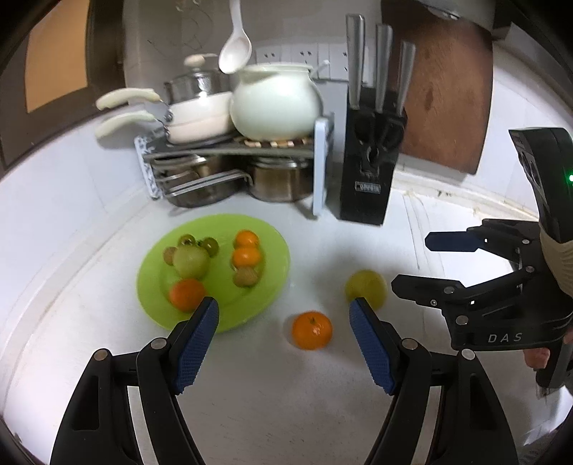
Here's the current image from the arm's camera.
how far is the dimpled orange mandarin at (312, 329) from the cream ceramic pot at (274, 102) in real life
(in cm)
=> 29.1 cm
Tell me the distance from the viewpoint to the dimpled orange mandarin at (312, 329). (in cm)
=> 19.3 cm
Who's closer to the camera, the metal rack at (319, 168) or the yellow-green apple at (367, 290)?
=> the yellow-green apple
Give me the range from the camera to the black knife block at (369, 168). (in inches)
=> 12.3 in
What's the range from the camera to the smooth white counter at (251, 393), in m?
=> 0.172 m
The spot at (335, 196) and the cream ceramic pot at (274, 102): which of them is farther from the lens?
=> the spot at (335, 196)
